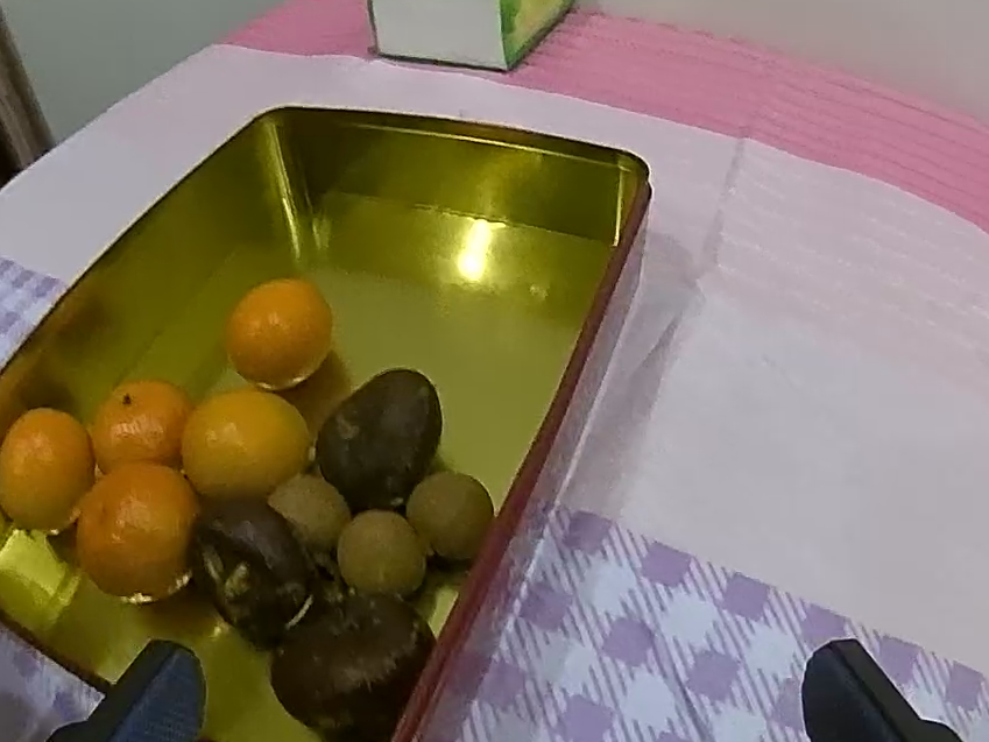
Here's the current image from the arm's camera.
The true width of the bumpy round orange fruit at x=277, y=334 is 3.8 cm.
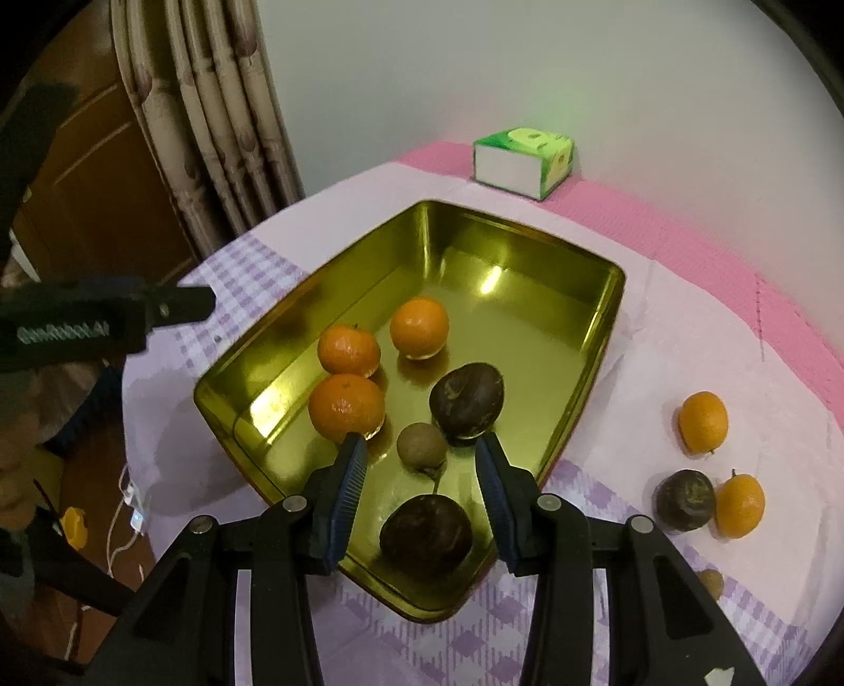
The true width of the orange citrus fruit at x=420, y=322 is 3.5 cm.
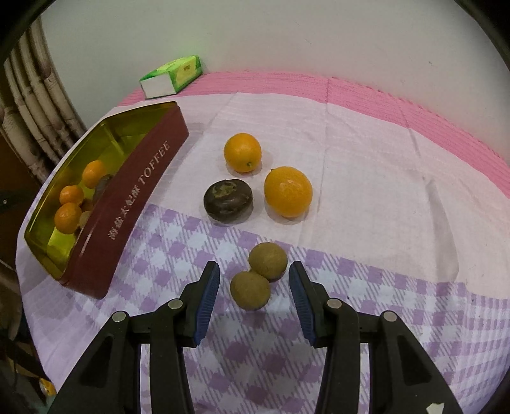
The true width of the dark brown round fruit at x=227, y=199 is 3.7 cm.
